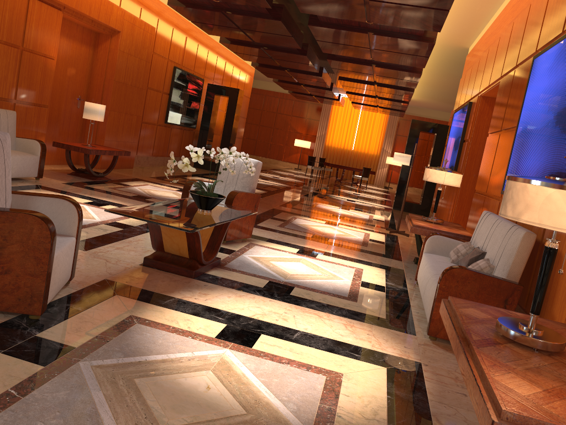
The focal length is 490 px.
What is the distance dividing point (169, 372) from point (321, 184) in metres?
15.7

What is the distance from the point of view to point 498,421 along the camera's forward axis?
138 cm

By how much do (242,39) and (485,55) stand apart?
199 inches

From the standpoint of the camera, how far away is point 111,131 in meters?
9.93

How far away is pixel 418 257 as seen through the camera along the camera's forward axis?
638 cm

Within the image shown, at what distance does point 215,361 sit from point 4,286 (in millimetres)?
1207

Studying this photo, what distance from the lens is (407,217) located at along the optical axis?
21.2ft

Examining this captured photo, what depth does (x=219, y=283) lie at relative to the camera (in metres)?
4.03

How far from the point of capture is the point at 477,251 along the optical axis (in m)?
4.30

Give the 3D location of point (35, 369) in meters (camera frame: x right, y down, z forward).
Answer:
(-1.13, 0.81, 2.24)

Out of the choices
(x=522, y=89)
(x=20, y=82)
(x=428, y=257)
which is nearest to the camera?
(x=428, y=257)

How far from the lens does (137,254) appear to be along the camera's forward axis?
4383 mm

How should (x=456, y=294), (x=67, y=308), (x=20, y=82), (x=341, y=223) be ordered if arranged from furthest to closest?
(x=341, y=223) > (x=20, y=82) > (x=456, y=294) > (x=67, y=308)

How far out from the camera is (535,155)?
14.1 feet

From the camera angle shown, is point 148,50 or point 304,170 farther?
point 304,170

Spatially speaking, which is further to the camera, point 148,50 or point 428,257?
point 148,50

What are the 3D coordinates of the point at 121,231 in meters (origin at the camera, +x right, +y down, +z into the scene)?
(-1.68, 0.40, 5.12)

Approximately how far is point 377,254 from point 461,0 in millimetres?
4861

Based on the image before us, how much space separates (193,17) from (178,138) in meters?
4.52

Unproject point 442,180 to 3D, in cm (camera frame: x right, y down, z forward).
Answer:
(191, -15, 586)

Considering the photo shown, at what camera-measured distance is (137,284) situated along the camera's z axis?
363cm

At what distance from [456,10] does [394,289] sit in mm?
6274

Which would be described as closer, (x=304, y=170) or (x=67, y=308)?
(x=67, y=308)
